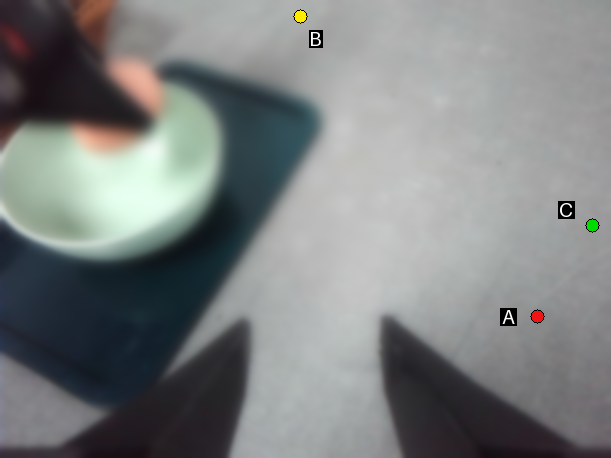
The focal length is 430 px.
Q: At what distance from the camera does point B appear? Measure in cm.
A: approximately 43.9 cm
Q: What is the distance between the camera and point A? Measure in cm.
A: approximately 27.1 cm
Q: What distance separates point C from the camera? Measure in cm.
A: approximately 30.6 cm
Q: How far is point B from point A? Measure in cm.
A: approximately 35.3 cm
